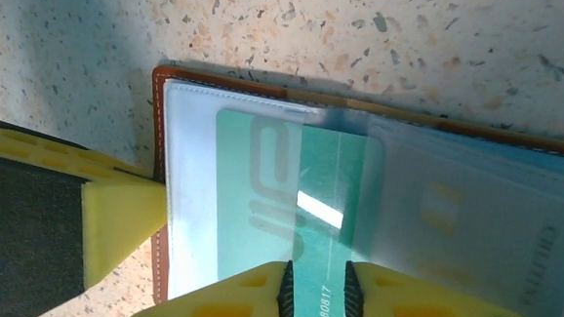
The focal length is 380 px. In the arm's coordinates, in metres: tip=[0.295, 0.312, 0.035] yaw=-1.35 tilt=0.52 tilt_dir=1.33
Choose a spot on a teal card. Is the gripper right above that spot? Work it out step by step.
Teal card: at (327, 214)
Going straight down, the gripper lands at: (346, 248)
Offset right in the image ≈ -0.006 m
Offset up in the image ≈ 0.010 m
Image right, in the arm's axes = (cos(yaw), sin(yaw)) = (cos(-1.35), sin(-1.35)) = (0.219, -0.976)
Image up, in the arm's axes = (-sin(yaw), cos(yaw)) = (0.976, 0.219)
Move = offset right × image right + offset up × image up = -0.006 × (0.219, -0.976) + 0.010 × (0.976, 0.219) = (0.008, 0.008) m
Goal = tip + move = (0.295, 0.312) + (0.008, 0.008) = (0.303, 0.320) m
Length of the move = √(0.008² + 0.008²) = 0.011 m
Lined up (within 0.02 m)? 0.011 < 0.02, so yes
